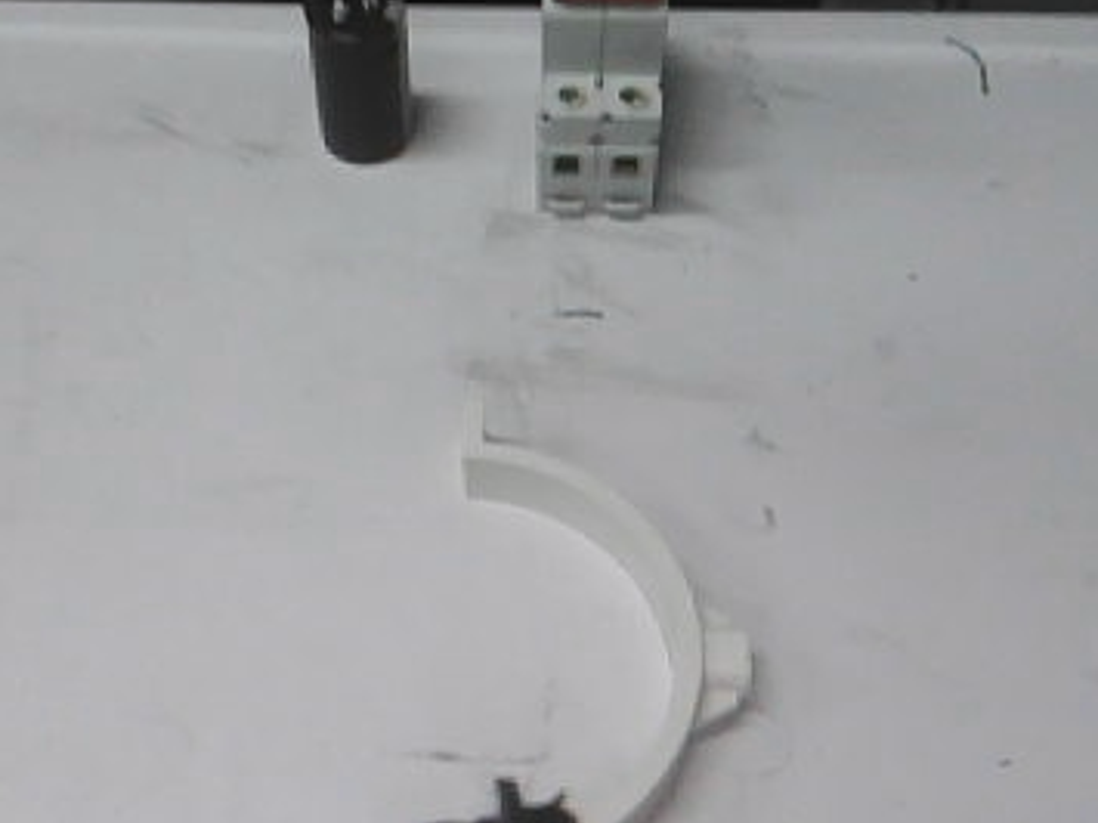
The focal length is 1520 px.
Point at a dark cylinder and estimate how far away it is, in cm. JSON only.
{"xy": [357, 41], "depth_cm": 44.6}
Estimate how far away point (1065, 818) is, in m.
0.36
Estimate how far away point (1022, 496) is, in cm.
41.3
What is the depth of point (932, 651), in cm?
39.0
